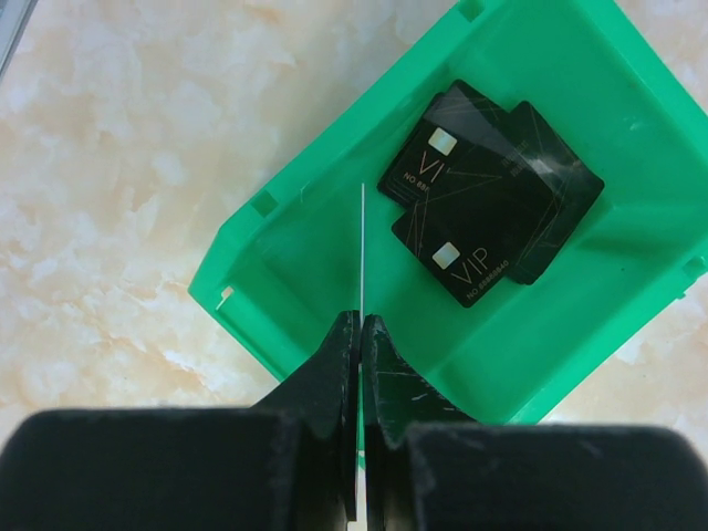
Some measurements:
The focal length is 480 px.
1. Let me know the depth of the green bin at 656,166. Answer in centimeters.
17.5
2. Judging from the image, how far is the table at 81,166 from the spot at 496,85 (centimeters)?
20.1
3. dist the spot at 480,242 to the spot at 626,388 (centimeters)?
11.0
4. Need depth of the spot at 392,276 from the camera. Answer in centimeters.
23.4
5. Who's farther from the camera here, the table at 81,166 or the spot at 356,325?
table at 81,166
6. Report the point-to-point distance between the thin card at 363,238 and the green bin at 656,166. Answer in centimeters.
12.4
